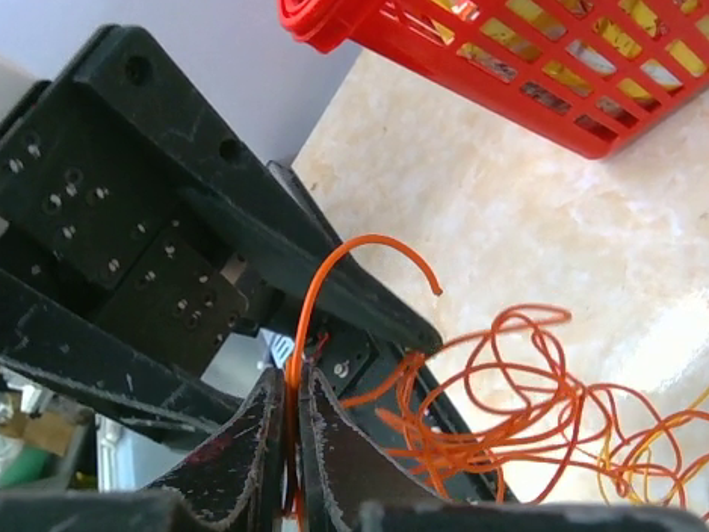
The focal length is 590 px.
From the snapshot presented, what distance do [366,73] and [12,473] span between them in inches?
90.58

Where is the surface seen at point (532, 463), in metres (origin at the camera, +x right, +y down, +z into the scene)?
(0.112, 0.124, 0.374)

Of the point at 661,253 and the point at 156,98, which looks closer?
the point at 156,98

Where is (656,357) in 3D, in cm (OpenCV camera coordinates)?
(16.9, 5.2, 34.1)

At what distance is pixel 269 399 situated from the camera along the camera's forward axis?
11.5 cm

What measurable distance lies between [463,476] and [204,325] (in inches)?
10.81

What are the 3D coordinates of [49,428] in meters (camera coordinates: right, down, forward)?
(-1.261, 0.670, 2.315)

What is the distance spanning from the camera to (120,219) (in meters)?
0.168

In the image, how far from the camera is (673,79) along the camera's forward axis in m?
0.358

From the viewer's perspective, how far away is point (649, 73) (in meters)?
0.350

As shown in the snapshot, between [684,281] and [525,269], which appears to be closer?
[684,281]

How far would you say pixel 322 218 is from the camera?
672mm

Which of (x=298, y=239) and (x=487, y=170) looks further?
(x=487, y=170)

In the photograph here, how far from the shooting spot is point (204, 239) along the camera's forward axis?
194 millimetres

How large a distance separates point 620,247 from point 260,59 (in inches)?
20.63

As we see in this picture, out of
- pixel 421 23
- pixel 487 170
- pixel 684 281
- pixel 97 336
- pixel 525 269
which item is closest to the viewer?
pixel 97 336

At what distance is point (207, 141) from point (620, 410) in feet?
0.955

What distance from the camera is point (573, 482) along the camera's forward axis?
1.150 ft

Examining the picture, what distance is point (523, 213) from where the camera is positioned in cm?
45.3

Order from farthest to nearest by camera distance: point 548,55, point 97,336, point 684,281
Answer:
point 684,281 > point 548,55 > point 97,336

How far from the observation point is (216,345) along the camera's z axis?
20.6 centimetres

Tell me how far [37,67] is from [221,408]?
66.2cm

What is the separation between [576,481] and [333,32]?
0.282m
